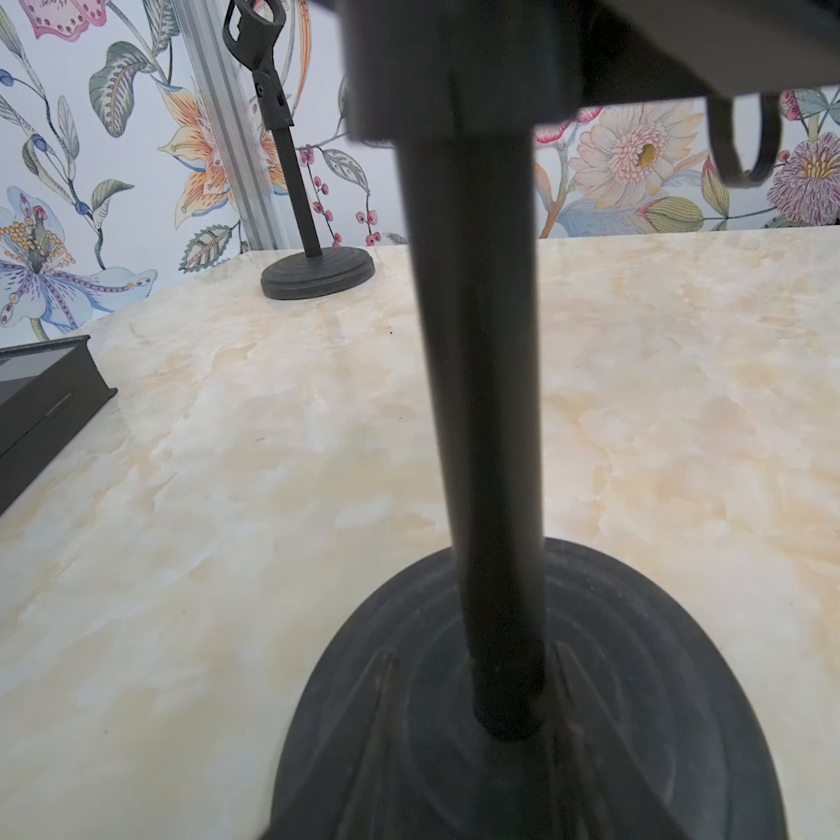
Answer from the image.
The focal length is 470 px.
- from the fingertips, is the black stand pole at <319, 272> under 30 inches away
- Yes
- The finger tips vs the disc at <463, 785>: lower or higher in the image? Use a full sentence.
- In the image, the finger tips appear higher than the disc at <463, 785>.
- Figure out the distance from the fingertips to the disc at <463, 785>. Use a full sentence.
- The distance separating the disc at <463, 785> from the fingertips is 0.8 inches.
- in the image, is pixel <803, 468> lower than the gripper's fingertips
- No.
